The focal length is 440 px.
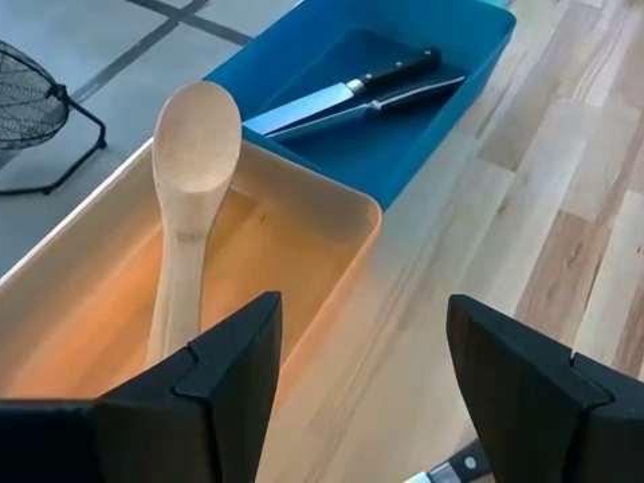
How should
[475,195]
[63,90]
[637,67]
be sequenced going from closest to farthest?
[475,195] → [637,67] → [63,90]

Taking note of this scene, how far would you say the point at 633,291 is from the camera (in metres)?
0.33

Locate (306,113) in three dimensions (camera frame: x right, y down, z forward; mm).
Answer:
(-15, -124, 422)

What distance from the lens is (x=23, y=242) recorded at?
1.44m

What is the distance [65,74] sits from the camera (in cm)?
188.7

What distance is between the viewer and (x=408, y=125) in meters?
0.42

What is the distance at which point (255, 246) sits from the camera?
1.192 ft

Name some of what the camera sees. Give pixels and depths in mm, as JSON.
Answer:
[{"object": "orange bin", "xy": [295, 255], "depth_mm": 357}, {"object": "blue bin", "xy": [458, 67], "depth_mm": 463}]

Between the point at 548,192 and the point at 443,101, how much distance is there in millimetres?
140

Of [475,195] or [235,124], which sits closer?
[235,124]

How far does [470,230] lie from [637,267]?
0.13 m

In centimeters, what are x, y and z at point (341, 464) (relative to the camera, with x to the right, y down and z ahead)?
(1.3, 14.3, 27.5)

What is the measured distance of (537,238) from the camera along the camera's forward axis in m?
0.35

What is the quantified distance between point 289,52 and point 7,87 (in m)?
1.30

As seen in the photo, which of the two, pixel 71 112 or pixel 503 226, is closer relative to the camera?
pixel 503 226

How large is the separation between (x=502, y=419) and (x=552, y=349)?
0.02 metres

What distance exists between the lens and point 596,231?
1.165 ft

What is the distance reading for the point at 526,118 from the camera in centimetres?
42.6
